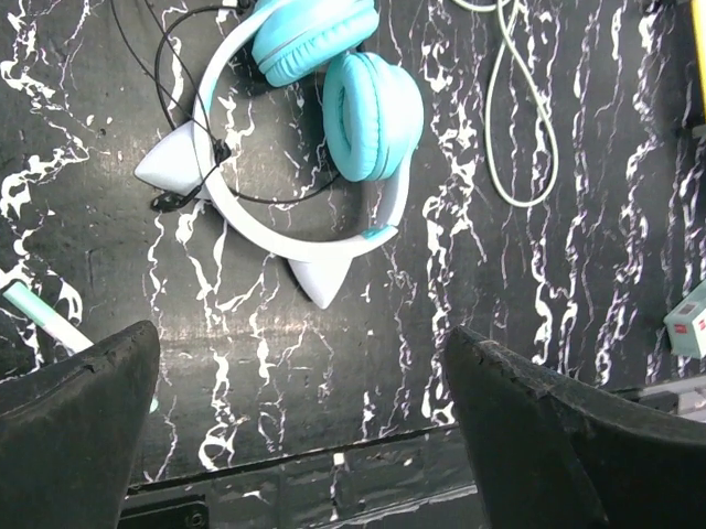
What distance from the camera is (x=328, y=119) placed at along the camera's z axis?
36.4 cm

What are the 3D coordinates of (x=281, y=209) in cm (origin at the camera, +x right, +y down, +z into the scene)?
(-5.5, -4.2, 36.5)

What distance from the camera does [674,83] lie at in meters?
0.599

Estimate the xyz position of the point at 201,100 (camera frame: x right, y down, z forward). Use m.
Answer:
(-0.095, -0.103, 0.292)

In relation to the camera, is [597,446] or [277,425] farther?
[277,425]

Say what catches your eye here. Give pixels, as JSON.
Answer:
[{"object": "thin black cable", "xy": [167, 34]}]

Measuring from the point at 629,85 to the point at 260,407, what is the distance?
525 millimetres

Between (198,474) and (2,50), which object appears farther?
(198,474)

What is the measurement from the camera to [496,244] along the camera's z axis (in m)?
0.479

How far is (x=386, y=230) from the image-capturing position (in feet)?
1.174

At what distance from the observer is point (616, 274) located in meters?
0.576

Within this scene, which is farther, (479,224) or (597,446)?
(479,224)

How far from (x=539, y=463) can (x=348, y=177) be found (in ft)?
0.940

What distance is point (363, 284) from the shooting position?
407 millimetres

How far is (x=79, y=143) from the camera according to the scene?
29.2 centimetres

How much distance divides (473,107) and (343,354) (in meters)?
0.254

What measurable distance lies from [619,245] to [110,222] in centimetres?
53.8

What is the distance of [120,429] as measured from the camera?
4.37 inches
